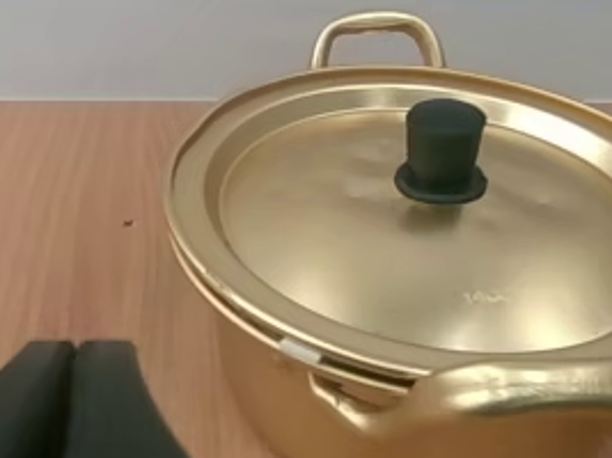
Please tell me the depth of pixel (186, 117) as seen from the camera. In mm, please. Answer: 475
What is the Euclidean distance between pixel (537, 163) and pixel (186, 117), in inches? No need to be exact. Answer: 9
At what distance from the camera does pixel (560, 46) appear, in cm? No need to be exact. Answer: 49
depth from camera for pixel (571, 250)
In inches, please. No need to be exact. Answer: 11
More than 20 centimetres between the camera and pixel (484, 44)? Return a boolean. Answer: True
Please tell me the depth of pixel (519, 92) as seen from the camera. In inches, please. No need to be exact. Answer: 14
